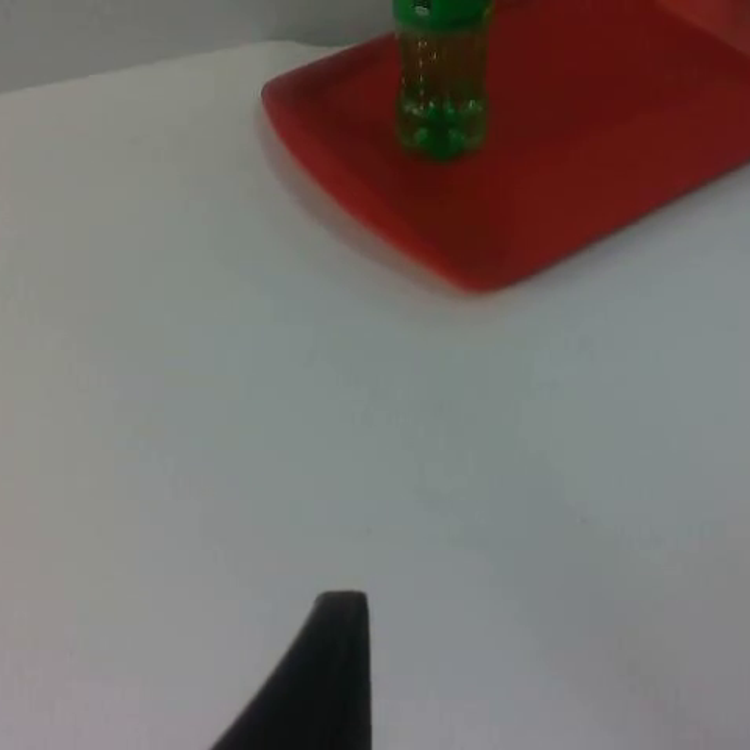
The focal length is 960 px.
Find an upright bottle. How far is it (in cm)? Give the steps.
Pixel: (439, 86)
Endpoints: (400, 81), (485, 81)
Span in the image = 485 − 400 = 85 px
True span ≈ 5.3 cm
Distance from the camera = focal length × true span ÷ span in the image = 960 × 5.3 ÷ 85 = 59.9 cm
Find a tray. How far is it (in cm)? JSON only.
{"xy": [608, 141], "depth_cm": 65.2}
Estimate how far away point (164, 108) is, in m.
0.686
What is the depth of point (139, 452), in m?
0.492
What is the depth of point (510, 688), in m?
0.410
